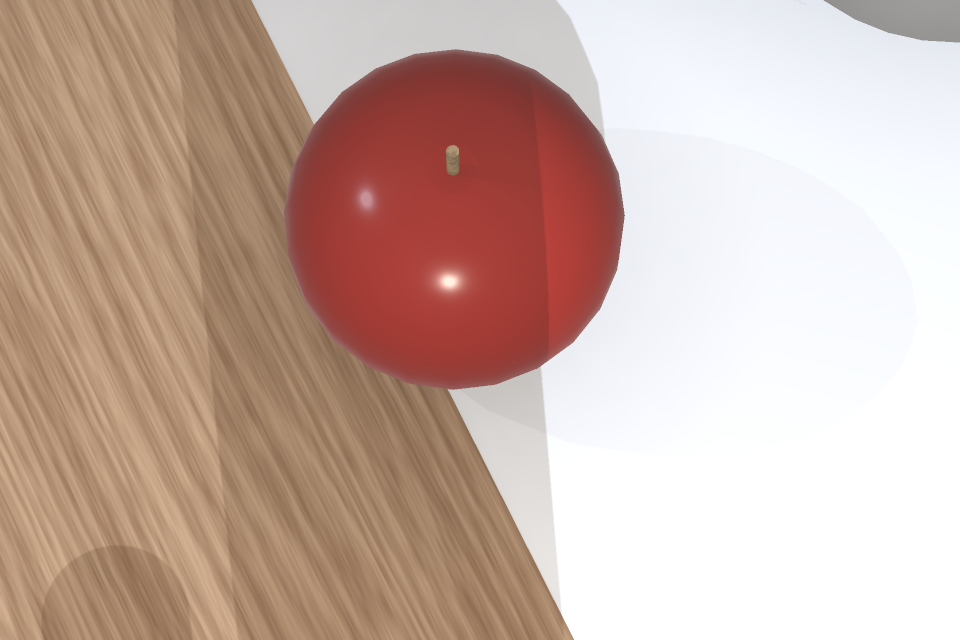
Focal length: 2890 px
[request] What's the range from the camera to the surface at <334, 103>?
[reply] 22.6 inches
[request] Estimate, in the real 3D scene, the distance from the surface at <486, 236> to the surface at <457, 59>.
[reply] 1.6 inches
[request] What's the depth to the surface at <913, 220>?
[reply] 24.2 inches
[request] Estimate, in the real 3D scene, the distance from the surface at <913, 220> to the surface at <334, 103>.
[reply] 5.1 inches
[request] Depth of the surface at <646, 231> from the viewer?
[reply] 24.2 inches
[request] Checking: how far is the surface at <801, 259> from my camera right now?
[reply] 24.1 inches
[request] what depth is the surface at <551, 244> at
[reply] 21.9 inches
